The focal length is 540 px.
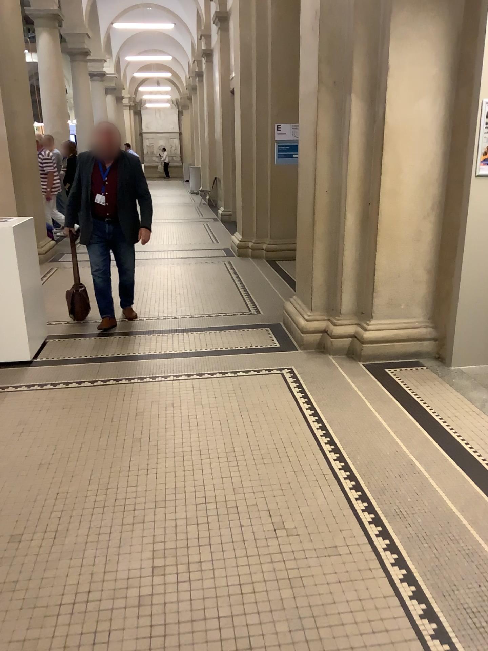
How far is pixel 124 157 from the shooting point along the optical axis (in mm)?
4531

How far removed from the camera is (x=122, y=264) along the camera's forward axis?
4727 mm

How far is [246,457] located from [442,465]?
3.10ft

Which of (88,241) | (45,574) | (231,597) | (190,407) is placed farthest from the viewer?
(88,241)

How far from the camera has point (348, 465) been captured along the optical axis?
8.61 ft

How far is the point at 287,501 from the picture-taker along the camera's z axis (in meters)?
2.37

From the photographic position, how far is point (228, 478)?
2.54 meters

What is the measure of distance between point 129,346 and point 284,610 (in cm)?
280

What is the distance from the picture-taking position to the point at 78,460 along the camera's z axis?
2691 mm

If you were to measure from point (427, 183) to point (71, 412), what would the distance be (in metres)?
2.73

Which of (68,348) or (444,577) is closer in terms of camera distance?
(444,577)

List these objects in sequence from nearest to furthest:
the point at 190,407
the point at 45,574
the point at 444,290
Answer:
the point at 45,574 → the point at 190,407 → the point at 444,290

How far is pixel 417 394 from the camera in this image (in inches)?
134

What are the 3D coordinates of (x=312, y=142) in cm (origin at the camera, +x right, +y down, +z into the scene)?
(50, -133, 397)

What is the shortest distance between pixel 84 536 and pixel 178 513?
0.38 m

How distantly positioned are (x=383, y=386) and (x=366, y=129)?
1.75 metres

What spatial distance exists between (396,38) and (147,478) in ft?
10.0

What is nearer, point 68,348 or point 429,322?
point 429,322

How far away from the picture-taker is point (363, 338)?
3934mm

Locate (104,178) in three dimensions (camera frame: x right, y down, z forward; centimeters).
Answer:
(-117, -121, 450)

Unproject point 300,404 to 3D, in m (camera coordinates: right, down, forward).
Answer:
(0.33, 0.49, 3.28)

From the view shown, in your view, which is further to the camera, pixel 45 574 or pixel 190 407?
pixel 190 407

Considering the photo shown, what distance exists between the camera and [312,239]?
421 cm
